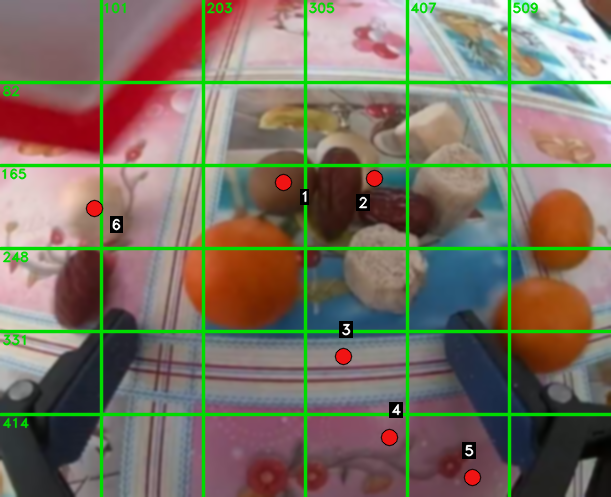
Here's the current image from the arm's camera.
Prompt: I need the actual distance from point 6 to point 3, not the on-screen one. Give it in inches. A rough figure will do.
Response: 4

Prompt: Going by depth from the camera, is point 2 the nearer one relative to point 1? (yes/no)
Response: No

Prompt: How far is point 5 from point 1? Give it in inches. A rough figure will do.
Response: 5

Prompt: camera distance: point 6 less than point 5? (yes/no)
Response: No

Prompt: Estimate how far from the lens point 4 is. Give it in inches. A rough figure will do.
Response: 4

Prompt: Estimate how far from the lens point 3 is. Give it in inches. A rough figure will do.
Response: 4

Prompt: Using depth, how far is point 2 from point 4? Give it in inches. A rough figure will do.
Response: 4

